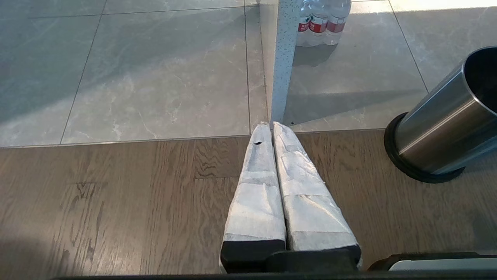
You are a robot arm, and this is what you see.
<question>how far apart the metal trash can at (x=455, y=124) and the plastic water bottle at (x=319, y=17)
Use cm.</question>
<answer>54.5 cm</answer>
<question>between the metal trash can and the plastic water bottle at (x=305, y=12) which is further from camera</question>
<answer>the plastic water bottle</answer>
